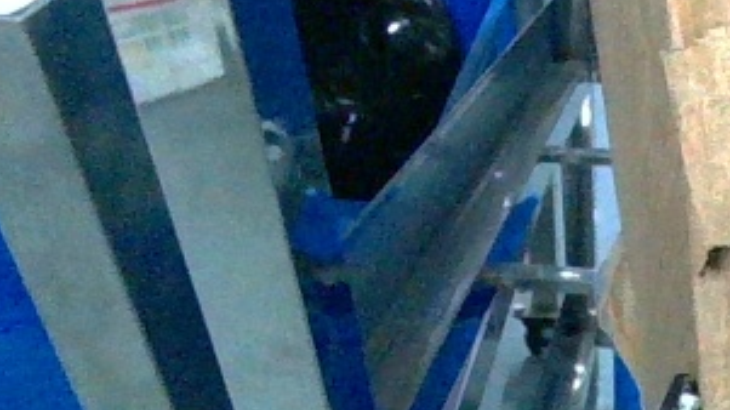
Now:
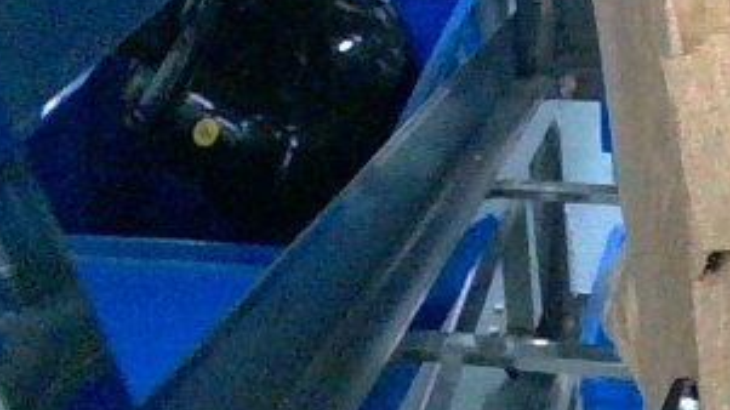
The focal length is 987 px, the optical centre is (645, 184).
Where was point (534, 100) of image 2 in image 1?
[569, 82]
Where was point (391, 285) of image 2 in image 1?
[467, 223]
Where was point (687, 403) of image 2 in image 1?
on the gripper
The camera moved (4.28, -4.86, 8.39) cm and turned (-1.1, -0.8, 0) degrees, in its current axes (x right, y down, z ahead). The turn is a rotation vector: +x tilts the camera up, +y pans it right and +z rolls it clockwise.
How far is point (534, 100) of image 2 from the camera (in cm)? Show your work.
Match in image 1: (569, 82)
Lens distortion: small
With the camera's turn undone = (569, 82) rotated by (1.1, 0.8, 0) degrees = (583, 63)
Disparity in x = 583 - 534 = 49 px
Pixels from centre = 583 - 645 = -62 px
Depth = (focal length * move right - pixels from centre * move ahead) / disparity = (987 * 4.28 - (-62) * 8.39) / 49 = (4224.36 - (-520.18)) / 49 = 4744.54 / 49 = 96.8 cm
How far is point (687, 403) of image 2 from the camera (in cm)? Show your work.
Match in image 1: it moves with the camera, so can't triangulate
Estimated depth ≈ 8.5 cm
